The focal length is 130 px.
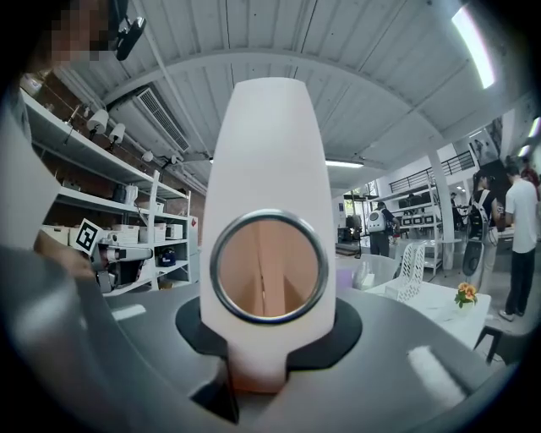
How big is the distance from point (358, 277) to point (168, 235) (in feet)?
9.254

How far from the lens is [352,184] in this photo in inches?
183.46

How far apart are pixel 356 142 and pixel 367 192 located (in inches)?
228.51

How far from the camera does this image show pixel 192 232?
2.546m

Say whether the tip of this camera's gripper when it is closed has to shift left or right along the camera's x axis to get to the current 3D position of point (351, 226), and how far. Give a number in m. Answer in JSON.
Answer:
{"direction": "right", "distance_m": 4.244}

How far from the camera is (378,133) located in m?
1.843

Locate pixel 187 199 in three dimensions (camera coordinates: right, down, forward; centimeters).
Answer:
(-166.9, -26.6, 230.8)

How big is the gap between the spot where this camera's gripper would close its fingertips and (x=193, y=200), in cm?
461.2

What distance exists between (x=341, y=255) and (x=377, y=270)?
4.137 metres

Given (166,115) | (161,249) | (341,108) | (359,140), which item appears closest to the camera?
(166,115)

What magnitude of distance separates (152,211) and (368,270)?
257.6 centimetres

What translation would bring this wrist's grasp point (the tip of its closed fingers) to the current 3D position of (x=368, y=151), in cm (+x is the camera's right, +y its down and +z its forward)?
(241.2, -154.5, 242.1)

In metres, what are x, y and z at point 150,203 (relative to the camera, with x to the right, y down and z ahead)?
(-1.564, -0.118, 1.317)

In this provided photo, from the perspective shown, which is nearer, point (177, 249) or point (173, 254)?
point (173, 254)

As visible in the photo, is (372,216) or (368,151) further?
(368,151)

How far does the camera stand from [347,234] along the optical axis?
604.0 cm

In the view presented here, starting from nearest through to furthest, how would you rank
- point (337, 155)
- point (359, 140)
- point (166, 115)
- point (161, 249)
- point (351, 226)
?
1. point (166, 115)
2. point (161, 249)
3. point (359, 140)
4. point (337, 155)
5. point (351, 226)

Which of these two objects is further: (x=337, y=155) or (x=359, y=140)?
(x=337, y=155)

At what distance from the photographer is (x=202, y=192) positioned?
4.135 metres

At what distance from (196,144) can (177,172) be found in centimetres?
80.3

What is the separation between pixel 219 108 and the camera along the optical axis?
1.499 metres

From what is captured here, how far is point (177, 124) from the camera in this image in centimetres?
160.4

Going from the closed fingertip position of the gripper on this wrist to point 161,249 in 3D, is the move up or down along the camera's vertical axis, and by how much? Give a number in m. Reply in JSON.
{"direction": "down", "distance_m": 0.585}

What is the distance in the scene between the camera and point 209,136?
82.00 inches

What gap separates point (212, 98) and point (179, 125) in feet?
2.771

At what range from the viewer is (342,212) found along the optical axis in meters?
6.189

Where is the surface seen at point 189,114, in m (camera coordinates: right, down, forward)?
(-1.248, -1.518, 1.502)
